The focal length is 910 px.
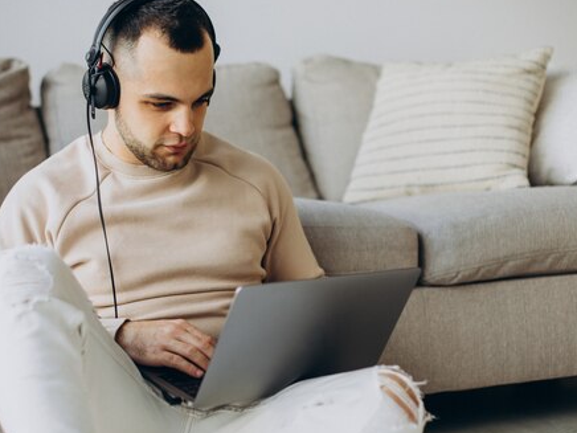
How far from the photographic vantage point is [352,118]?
265 centimetres

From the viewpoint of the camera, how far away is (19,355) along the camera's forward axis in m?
0.97

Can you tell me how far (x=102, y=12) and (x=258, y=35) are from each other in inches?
19.7

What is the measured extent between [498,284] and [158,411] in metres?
1.00

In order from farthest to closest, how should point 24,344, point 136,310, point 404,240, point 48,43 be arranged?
point 48,43, point 404,240, point 136,310, point 24,344

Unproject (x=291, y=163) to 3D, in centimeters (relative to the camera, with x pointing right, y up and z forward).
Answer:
(1, 15, 256)

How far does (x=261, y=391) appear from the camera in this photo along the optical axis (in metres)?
1.24

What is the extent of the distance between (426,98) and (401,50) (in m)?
0.66

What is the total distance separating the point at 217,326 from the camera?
141 cm

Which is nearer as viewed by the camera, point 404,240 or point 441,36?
point 404,240

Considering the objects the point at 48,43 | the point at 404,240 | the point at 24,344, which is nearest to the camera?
the point at 24,344

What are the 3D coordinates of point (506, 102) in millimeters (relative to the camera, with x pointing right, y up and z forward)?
(580, 303, 2462)

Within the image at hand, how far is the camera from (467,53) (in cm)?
319

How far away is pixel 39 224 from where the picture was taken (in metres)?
1.42

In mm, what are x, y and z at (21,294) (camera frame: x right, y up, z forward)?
(-301, -88, 1021)

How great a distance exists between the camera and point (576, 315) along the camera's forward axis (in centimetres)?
204

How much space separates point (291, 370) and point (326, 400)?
0.40 feet

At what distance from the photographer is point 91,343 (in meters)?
1.09

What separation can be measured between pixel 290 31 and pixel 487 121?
0.81m

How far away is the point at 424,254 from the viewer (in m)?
1.97

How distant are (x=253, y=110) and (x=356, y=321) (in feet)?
4.66

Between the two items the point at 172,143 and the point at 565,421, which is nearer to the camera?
the point at 172,143

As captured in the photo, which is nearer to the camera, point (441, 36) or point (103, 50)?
point (103, 50)
